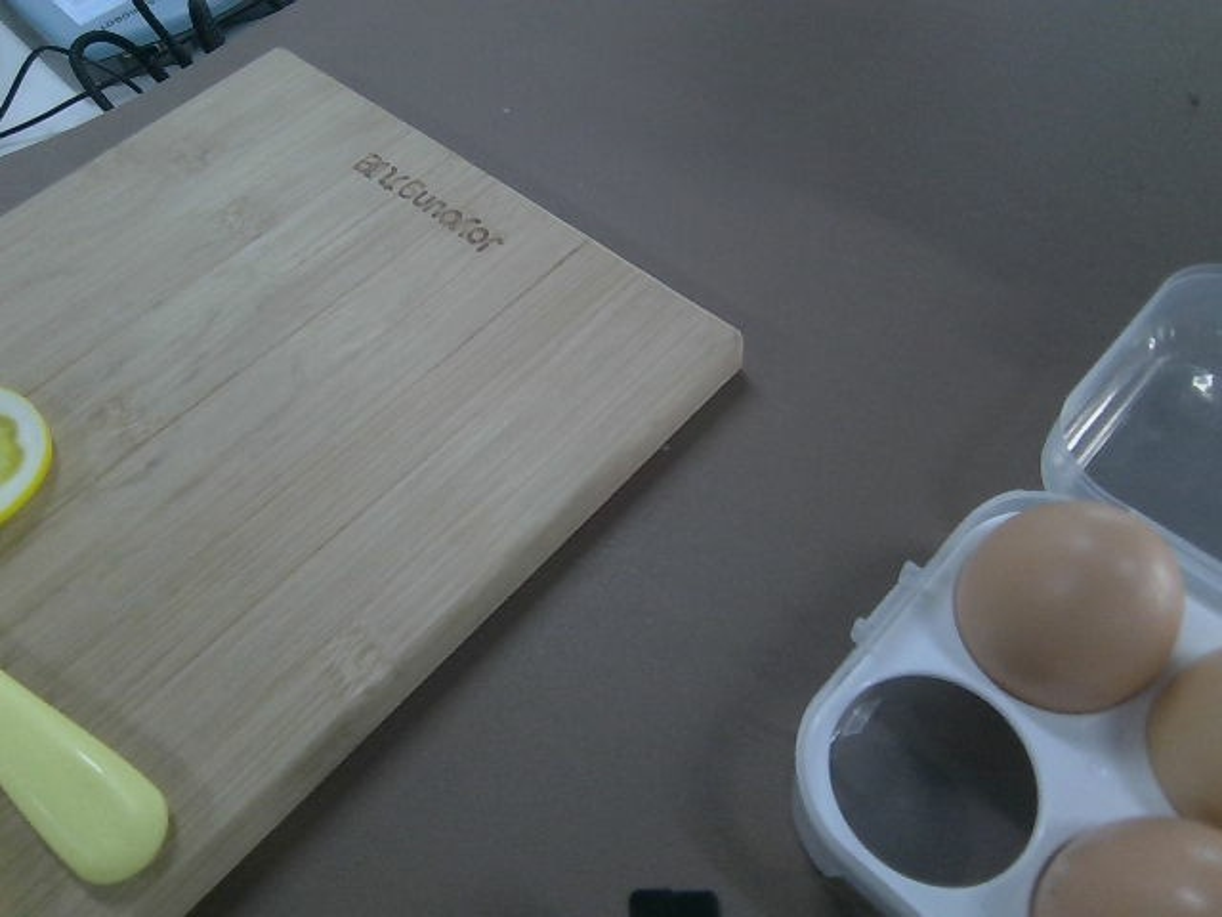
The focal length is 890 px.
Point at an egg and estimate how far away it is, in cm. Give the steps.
Location: (1072, 591)
Edge pixels: (1069, 501), (1069, 711)
Apparent size = 711 - 501 = 210 px
Actual size ~ 4.4 cm
Distance = focal length * actual size / apparent size = 890 * 4.4 / 210 = 18.6 cm
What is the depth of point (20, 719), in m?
0.208
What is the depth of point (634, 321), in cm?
27.1
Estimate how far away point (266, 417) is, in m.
0.260
